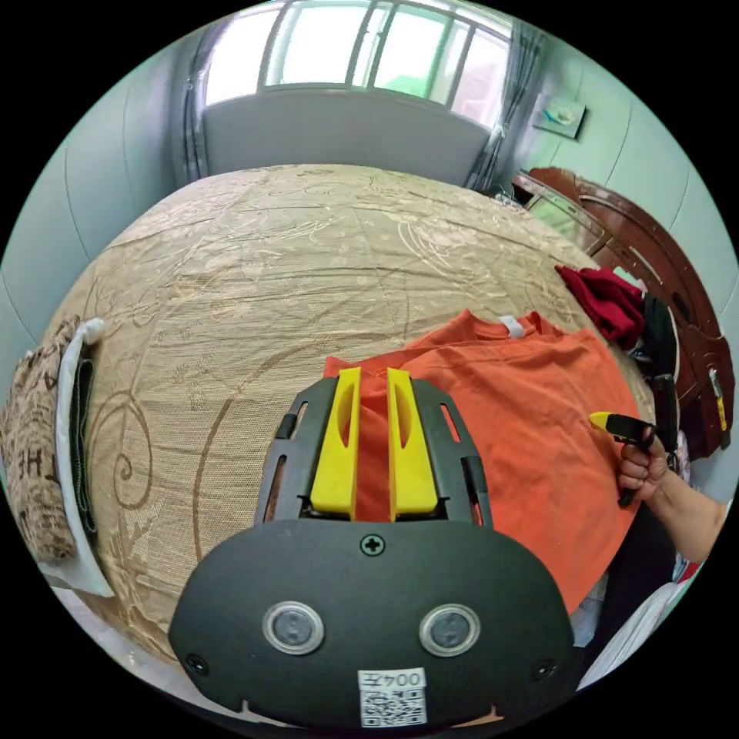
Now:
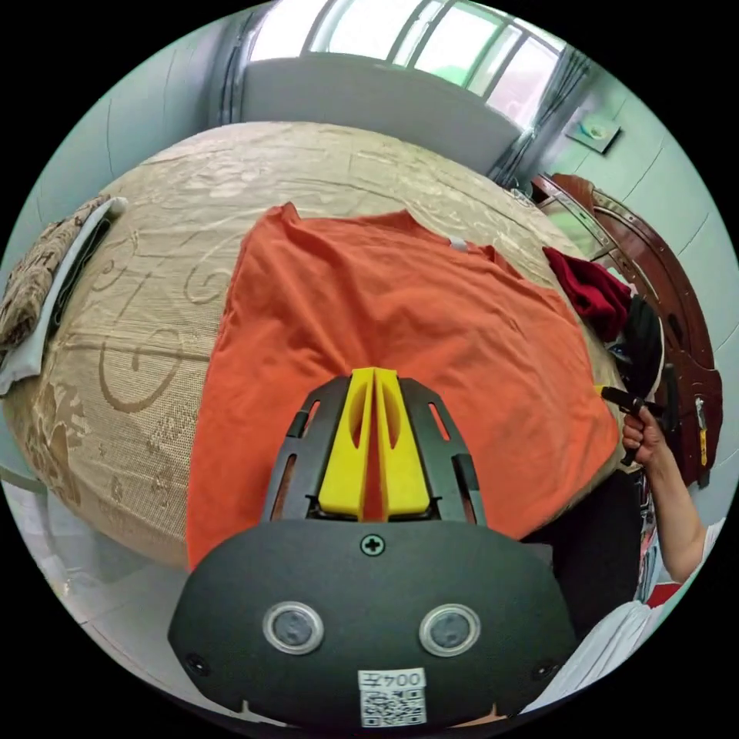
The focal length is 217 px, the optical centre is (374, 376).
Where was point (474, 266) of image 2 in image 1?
[535, 357]
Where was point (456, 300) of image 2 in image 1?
[538, 423]
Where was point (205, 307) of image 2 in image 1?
hidden
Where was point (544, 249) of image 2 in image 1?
[557, 268]
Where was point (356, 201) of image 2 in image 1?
[398, 295]
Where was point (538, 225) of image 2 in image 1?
[535, 231]
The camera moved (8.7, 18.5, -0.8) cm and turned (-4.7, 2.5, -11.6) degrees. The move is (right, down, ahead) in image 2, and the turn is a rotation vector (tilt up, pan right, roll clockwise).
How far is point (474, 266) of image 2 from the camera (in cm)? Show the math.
In image 1: (535, 357)
Lens distortion: too large to triangulate
Depth ≈ 32.2 cm
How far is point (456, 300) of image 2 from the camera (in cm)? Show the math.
In image 1: (538, 423)
Lens distortion: too large to triangulate
Depth ≈ 26.4 cm
